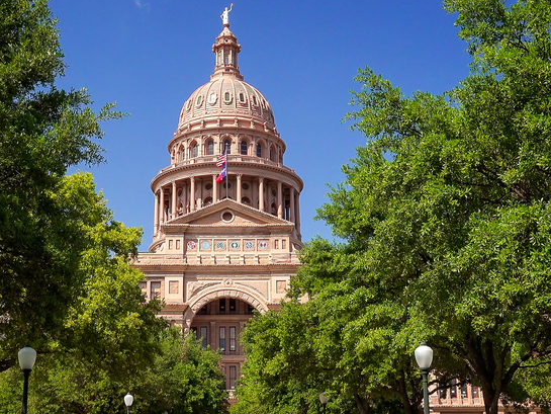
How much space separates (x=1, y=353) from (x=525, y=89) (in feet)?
55.1

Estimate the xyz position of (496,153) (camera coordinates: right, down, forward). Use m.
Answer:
(4.81, -1.16, 16.49)

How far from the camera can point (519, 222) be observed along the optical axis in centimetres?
1390

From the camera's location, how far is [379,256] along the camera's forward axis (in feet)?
61.5

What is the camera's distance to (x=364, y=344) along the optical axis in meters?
22.6

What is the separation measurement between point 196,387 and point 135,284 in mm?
28530

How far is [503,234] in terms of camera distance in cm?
1403

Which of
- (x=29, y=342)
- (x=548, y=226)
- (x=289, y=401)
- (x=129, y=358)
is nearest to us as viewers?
(x=548, y=226)

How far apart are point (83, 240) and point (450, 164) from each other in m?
9.34

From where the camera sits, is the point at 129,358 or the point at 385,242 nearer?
the point at 385,242

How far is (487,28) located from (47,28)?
10742mm

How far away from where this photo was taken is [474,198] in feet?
55.7

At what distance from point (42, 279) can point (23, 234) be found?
195 cm

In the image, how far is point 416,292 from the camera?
1872 centimetres

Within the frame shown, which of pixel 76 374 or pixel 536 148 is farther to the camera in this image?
pixel 76 374

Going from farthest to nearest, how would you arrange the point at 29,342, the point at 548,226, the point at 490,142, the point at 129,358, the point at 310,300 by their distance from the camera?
the point at 310,300 → the point at 129,358 → the point at 29,342 → the point at 490,142 → the point at 548,226

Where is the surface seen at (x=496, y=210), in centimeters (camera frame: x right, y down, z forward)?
(464, 7, 1587)

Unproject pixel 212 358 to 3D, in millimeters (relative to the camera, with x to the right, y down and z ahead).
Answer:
(-5707, 13785, 66568)

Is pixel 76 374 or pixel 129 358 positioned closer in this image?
pixel 129 358

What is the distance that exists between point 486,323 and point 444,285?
132 cm

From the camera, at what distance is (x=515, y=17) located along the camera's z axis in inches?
689

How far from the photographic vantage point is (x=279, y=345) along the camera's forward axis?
3825 cm

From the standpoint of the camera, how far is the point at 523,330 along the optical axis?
23390 mm
